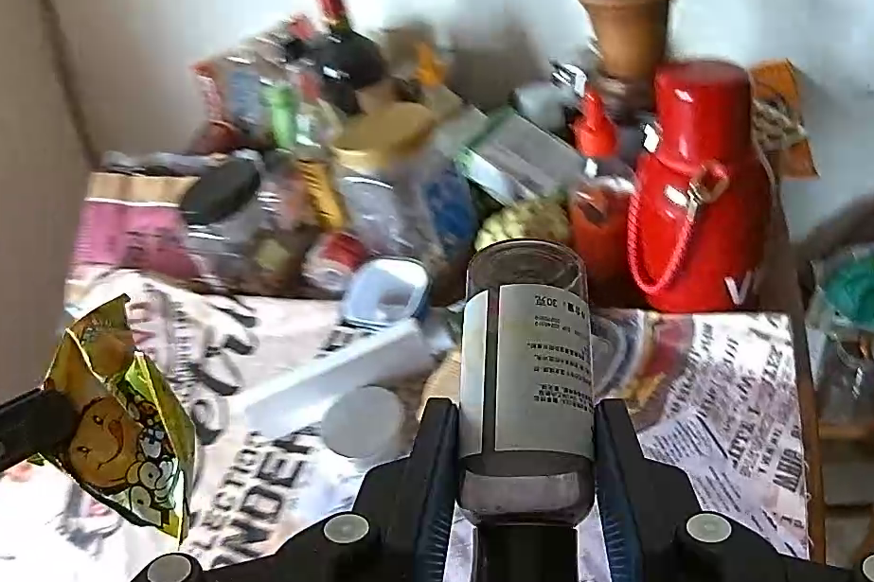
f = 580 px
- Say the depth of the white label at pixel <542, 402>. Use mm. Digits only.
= 110
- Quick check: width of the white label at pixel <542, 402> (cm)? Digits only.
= 2.6
